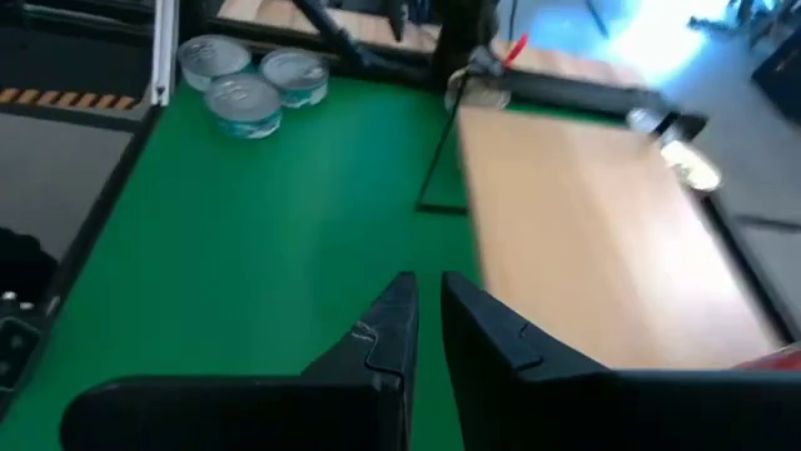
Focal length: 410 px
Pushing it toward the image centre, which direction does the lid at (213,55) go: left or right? Right.
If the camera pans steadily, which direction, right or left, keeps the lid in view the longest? Left.
